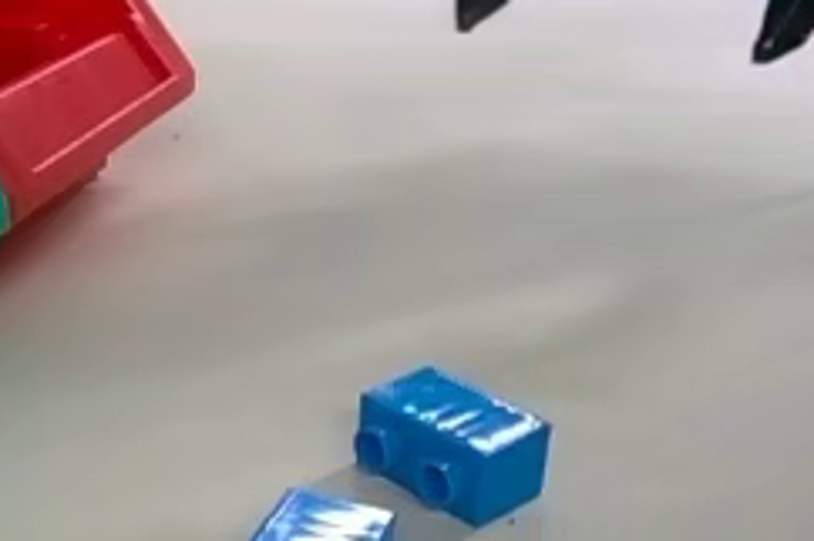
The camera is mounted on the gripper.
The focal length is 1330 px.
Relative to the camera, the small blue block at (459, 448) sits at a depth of 24 cm.
